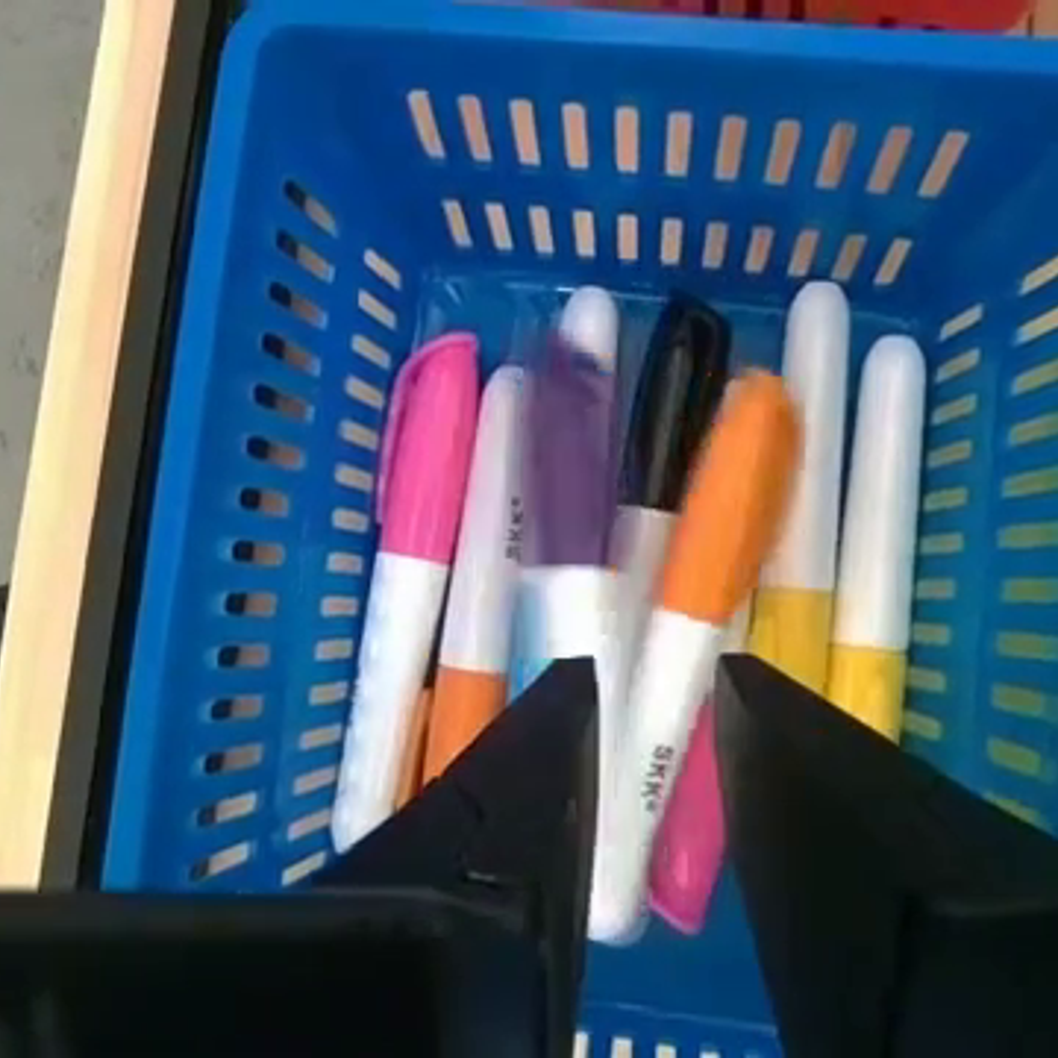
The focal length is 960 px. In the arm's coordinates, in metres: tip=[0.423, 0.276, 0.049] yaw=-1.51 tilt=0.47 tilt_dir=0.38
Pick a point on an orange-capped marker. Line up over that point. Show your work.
Orange-capped marker: pixel (703, 574)
Where the gripper would land: (679, 687)
Gap right in the image ≈ 0.004 m
Gap up in the image ≈ 0.017 m
Image right, in the arm's axes = (cos(yaw), sin(yaw)) = (cos(-1.51), sin(-1.51)) = (0.061, -0.998)
Image up, in the arm's axes = (-sin(yaw), cos(yaw)) = (0.998, 0.061)
Move = gap right * image right + gap up * image up = 0.004 * (0.061, -0.998) + 0.017 * (0.998, 0.061) = (0.017, -0.003) m
Target = tip + move = (0.423, 0.276) + (0.017, -0.003) = (0.440, 0.273) m
Length of the move = sqrt(0.017^2 + (-0.003)^2) = 0.017 m
Already lined up (within 0.02 m)? 0.017 < 0.02, so yes
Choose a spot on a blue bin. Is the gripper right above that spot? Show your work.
Blue bin: pixel (336, 177)
Where the gripper would land: (679, 687)
Gap right in the image ≈ -0.047 m
Gap up in the image ≈ 0.072 m
Image right, in the arm's axes = (cos(yaw), sin(yaw)) = (cos(-1.51), sin(-1.51)) = (0.061, -0.998)
Image up, in the arm's axes = (-sin(yaw), cos(yaw)) = (0.998, 0.061)
Move = gap right * image right + gap up * image up = -0.047 * (0.061, -0.998) + 0.072 * (0.998, 0.061) = (0.069, 0.051) m
Target = tip + move = (0.423, 0.276) + (0.069, 0.051) = (0.492, 0.327) m
Length of the move = sqrt(0.069^2 + 0.051^2) = 0.086 m
Lined up (within 0.02 m)? 0.086 >= 0.02, so no
